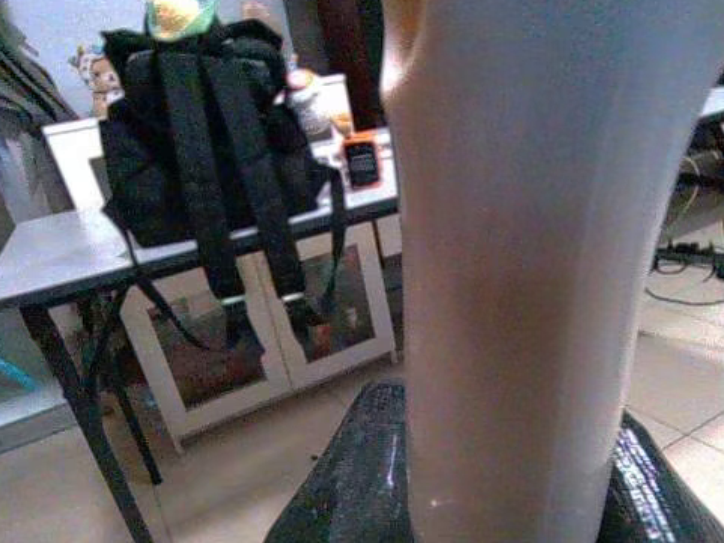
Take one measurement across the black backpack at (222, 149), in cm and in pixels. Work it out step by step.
Actual span ≈ 33.7 cm
Opposite edges: (217, 23), (229, 314)
Span in pixels = √((229 − 217)² + (314 − 23)²) = 291 px
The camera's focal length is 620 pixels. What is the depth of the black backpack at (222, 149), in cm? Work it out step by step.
Depth = focal length × actual span ÷ span in pixels = 620 × 33.7 ÷ 291 = 71.8 cm
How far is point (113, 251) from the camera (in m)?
0.858
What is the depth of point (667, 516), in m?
0.064
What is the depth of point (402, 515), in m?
0.063
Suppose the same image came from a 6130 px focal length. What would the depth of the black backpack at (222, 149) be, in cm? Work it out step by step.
Depth = focal length × actual span ÷ span in pixels = 6130 × 33.7 ÷ 291 = 709.9 cm
